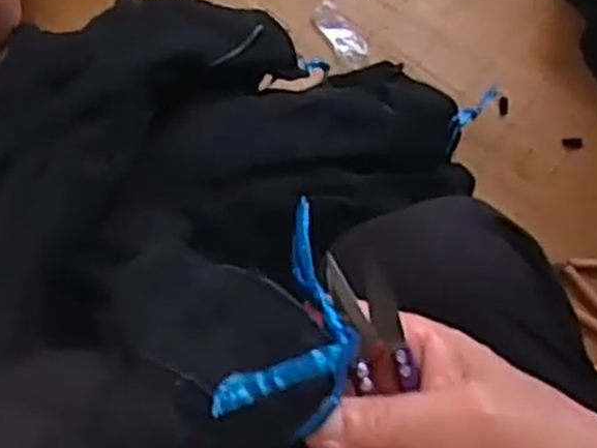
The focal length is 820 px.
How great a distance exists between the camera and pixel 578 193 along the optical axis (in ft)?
2.87

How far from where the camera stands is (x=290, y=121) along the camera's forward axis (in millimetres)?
720

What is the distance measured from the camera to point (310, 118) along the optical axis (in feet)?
2.41

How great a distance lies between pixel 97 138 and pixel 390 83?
0.30 m

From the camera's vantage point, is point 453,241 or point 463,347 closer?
point 463,347

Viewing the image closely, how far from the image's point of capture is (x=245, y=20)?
0.78m

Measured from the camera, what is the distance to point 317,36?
0.92 metres

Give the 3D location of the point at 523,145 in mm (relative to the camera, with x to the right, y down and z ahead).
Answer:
(233, -83, 892)

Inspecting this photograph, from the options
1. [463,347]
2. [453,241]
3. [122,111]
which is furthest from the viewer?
[122,111]

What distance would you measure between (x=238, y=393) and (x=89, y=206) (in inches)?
17.64

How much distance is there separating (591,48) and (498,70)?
0.329 ft

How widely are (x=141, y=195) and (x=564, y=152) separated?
465 millimetres

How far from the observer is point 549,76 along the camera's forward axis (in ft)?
2.99

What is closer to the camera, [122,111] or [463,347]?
[463,347]

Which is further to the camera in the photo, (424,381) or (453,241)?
(453,241)

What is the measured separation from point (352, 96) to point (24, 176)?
0.998ft

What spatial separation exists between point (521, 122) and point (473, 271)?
52.0 cm

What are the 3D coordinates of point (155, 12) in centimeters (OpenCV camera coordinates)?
(-14.0, -20.7, 79.2)

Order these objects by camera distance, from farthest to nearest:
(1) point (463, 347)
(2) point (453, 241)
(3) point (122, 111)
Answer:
(3) point (122, 111) → (2) point (453, 241) → (1) point (463, 347)

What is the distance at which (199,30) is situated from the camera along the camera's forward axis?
0.77 meters

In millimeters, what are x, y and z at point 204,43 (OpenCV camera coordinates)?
(-89, -170, 766)

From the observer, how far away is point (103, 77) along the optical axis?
2.354 feet

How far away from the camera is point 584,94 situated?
90.4 centimetres
